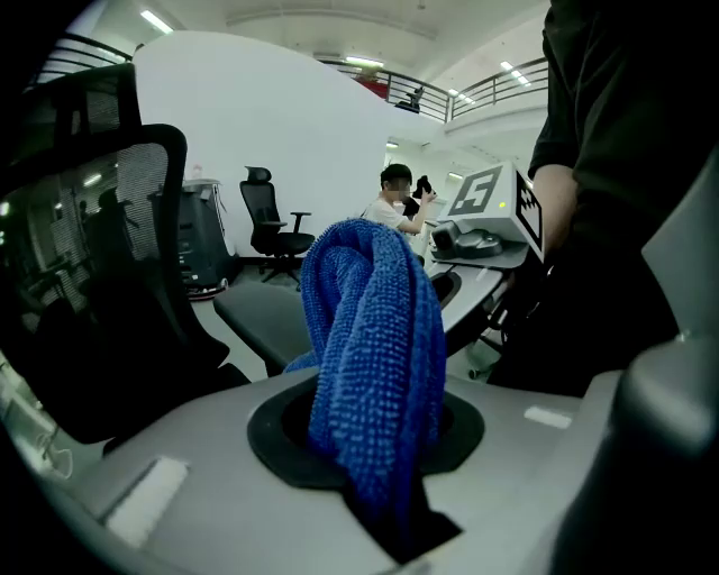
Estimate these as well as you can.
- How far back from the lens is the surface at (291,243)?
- 60.5 inches
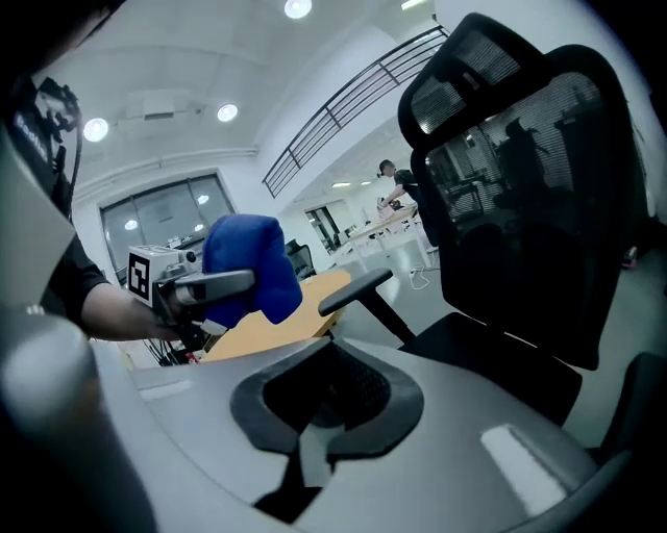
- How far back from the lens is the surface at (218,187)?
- 157.1 inches
